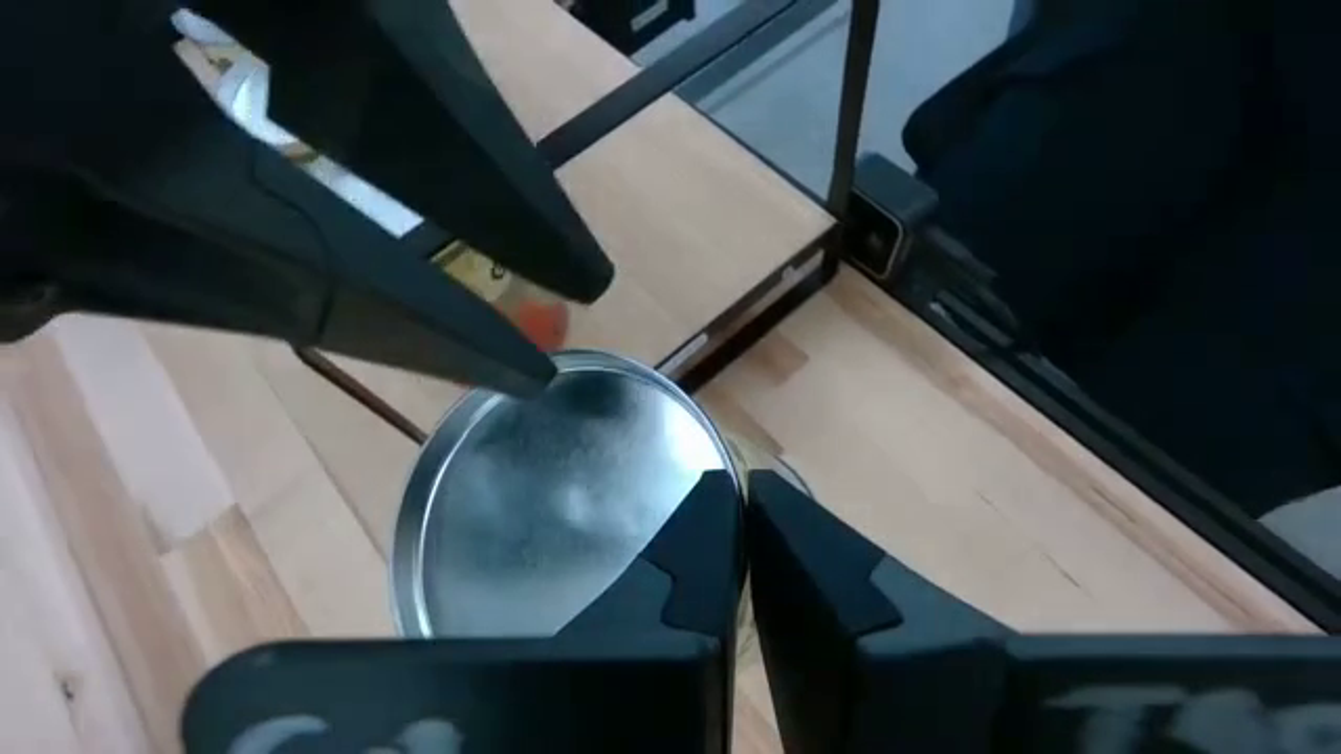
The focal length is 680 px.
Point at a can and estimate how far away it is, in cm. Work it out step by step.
Position in the image: (556, 474)
Edges: (392, 596), (682, 394)
Apparent span = √((682 − 392)² + (596 − 394)²) = 353 px
Actual span ≈ 6.4 cm
Depth = focal length × actual span ÷ apparent span = 680 × 6.4 ÷ 353 = 12.3 cm
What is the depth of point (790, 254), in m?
0.313
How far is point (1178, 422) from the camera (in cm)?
51.1
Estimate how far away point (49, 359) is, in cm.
39.7
